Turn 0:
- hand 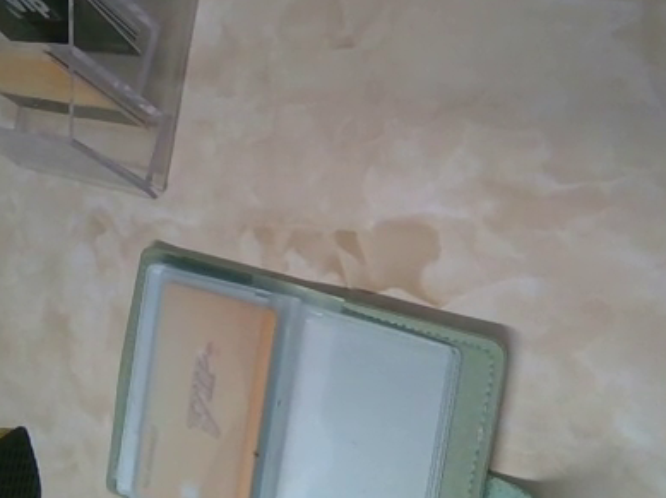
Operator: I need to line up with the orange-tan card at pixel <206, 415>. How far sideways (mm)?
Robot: 57 mm left.
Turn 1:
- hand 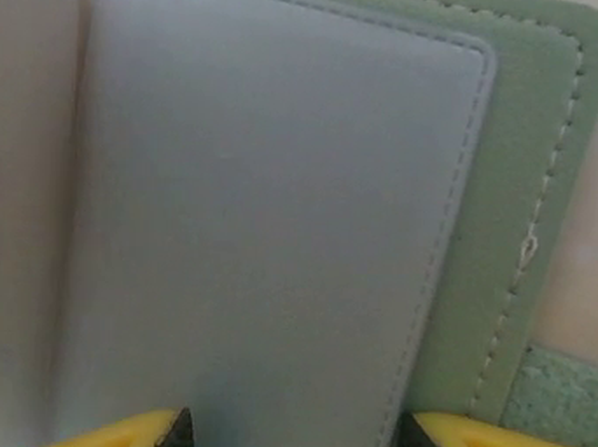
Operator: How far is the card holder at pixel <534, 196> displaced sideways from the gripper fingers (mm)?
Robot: 28 mm right.
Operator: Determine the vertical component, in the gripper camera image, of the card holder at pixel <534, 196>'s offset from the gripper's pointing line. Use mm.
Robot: 35 mm up.
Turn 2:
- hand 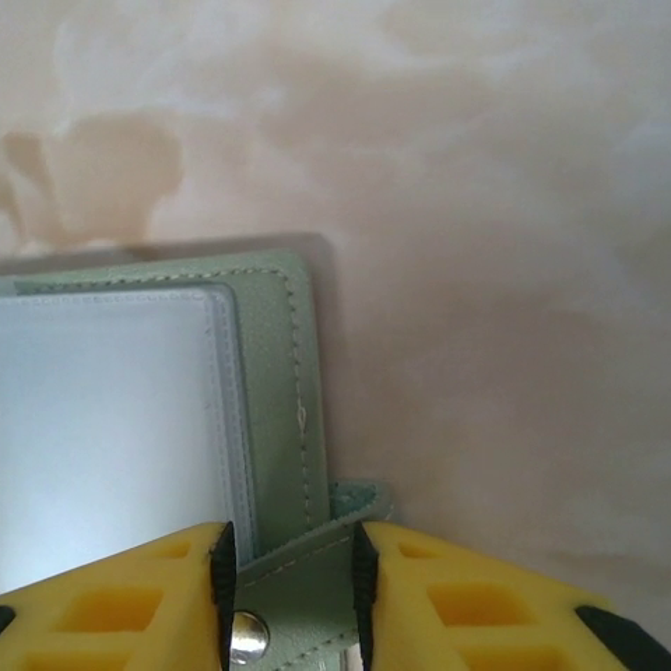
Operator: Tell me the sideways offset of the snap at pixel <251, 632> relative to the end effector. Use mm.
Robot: 8 mm left.
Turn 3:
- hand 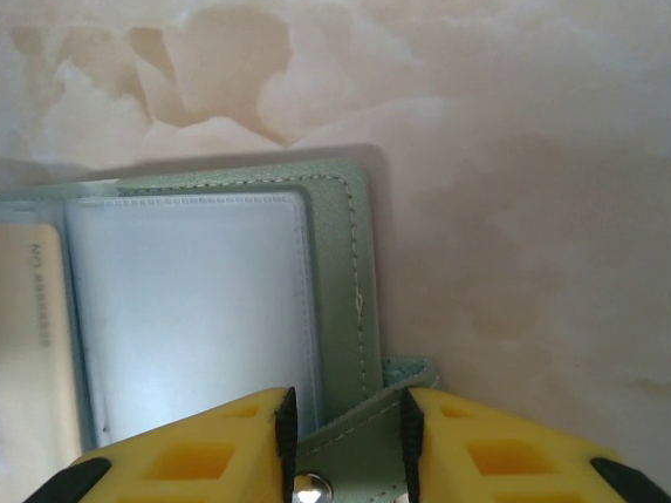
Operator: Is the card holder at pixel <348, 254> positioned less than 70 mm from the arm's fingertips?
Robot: Yes.
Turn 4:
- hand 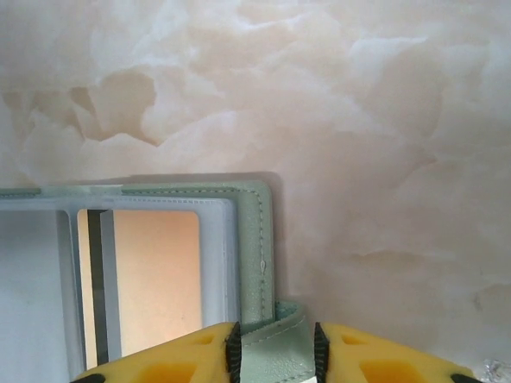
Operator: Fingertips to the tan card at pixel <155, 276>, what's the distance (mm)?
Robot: 54 mm.
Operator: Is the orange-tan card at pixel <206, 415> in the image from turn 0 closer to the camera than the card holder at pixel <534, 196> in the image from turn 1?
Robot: No.
